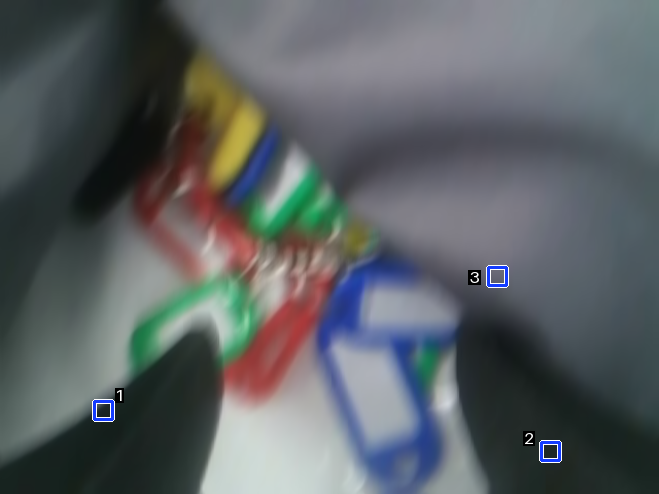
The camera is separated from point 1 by 82 mm.
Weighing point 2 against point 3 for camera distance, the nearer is point 2.
